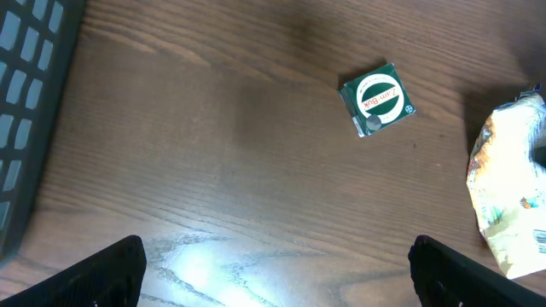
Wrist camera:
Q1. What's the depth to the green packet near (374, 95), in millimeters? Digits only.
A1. 306

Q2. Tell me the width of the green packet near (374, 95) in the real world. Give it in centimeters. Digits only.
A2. 6.5

